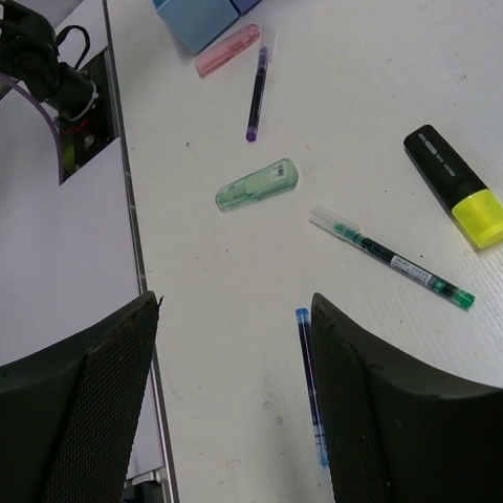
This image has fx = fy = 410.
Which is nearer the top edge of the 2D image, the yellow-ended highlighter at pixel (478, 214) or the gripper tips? The yellow-ended highlighter at pixel (478, 214) is closer to the top edge than the gripper tips.
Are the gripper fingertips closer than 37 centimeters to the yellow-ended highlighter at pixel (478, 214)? yes
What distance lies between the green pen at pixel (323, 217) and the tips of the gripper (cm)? 20.5 centimeters away.
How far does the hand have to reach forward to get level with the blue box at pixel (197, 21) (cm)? 43.5 centimeters in the pointing direction.
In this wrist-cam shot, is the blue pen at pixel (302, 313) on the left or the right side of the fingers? Right!
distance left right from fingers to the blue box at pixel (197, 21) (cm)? 5.8 centimeters to the left to line up with the blue box at pixel (197, 21).
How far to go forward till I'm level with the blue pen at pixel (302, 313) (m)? Around 0.088 meters forward.
